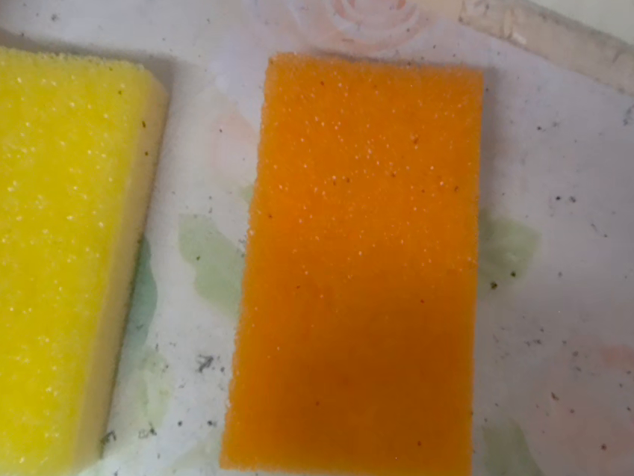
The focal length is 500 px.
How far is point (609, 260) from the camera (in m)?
0.169
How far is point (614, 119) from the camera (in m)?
0.178
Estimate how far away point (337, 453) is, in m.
0.139
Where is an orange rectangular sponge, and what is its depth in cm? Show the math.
Pixel: (353, 369)
Opposite edges: (246, 260), (476, 278)
Span in pixels = sqrt((476 - 246)^2 + (278 - 260)^2) = 231 px
Actual span ≈ 6.8 cm
Distance from the camera = focal length * actual span / span in pixels = 500 * 6.8 / 231 = 14.7 cm
